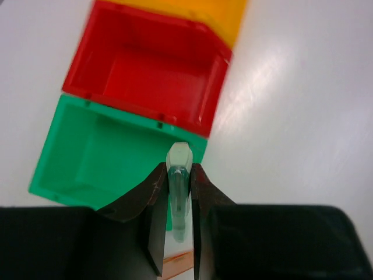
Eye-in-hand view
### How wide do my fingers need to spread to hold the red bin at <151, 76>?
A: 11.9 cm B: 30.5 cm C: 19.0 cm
A

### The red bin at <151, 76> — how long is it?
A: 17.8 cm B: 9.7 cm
A

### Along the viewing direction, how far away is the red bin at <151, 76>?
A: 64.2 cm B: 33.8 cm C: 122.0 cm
B

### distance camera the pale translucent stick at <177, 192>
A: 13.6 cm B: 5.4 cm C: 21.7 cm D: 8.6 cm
A

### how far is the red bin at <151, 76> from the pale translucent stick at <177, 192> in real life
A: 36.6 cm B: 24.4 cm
B

